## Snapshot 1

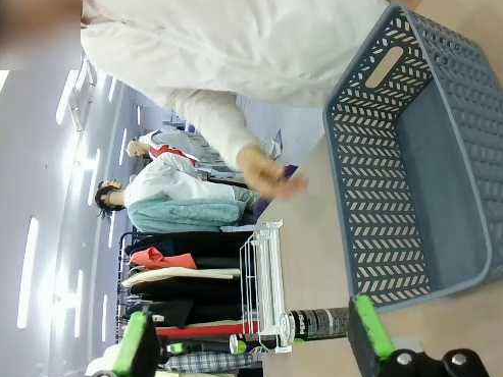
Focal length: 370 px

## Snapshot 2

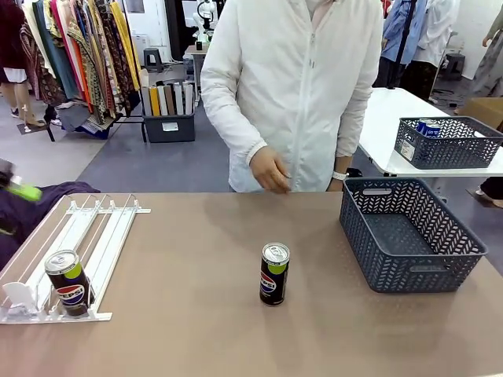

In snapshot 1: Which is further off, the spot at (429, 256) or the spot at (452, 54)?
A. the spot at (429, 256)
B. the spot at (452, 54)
A
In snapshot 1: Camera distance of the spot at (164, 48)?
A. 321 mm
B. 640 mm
B
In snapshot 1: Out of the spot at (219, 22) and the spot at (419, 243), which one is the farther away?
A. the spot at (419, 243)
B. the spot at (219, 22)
B
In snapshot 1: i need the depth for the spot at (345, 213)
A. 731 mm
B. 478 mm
B
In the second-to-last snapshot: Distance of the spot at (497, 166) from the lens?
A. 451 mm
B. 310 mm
B
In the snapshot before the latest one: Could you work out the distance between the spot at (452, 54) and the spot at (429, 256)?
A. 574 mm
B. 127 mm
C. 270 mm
C
